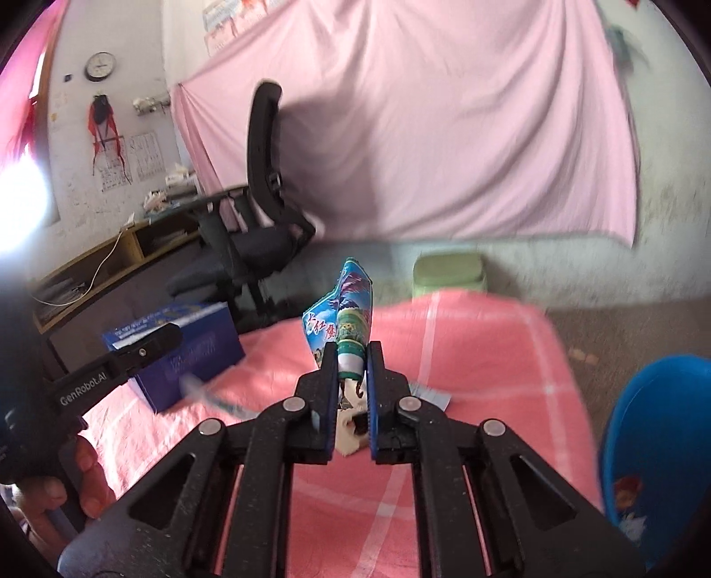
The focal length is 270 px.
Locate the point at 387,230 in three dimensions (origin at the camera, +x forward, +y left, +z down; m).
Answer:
(0.982, -0.134, -0.192)

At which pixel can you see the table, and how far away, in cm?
(467, 355), 21.3 cm

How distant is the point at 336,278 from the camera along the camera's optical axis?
1222 mm

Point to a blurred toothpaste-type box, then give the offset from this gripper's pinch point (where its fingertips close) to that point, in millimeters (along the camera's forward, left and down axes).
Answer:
(208,395), offset (105, 146, 78)

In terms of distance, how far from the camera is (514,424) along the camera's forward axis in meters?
0.14

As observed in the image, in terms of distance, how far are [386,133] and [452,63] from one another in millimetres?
350

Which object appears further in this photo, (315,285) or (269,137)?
(315,285)

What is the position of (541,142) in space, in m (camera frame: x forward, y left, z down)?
(0.618, -0.602, -0.444)

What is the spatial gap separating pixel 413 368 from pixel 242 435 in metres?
0.18

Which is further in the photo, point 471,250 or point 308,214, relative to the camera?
point 308,214

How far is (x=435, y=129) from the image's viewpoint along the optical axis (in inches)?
29.66

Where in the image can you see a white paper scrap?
[429, 395]

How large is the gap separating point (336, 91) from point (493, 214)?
0.69 metres

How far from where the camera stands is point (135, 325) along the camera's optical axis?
28.6cm

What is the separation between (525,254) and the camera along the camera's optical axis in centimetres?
85.3

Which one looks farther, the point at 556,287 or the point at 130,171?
the point at 130,171

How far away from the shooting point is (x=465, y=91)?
0.66 meters

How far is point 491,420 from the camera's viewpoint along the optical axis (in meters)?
0.07

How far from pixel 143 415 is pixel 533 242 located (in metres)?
1.12

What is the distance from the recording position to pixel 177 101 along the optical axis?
922 mm
